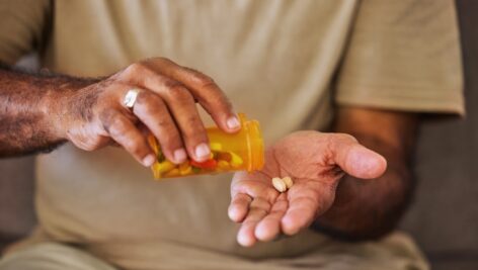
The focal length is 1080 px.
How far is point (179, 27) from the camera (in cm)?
83.9
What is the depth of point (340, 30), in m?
0.868
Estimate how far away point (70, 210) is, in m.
0.860
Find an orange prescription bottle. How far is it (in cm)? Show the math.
Pixel: (221, 153)
Edges: (152, 169), (262, 142)
Span in pixels = sqrt((262 - 152)^2 + (169 - 142)^2) = 113 px
Physical span: about 7.0 cm
Distance from the camera = focal length * physical span / span in pixels = 1080 * 7.0 / 113 = 66.9 cm
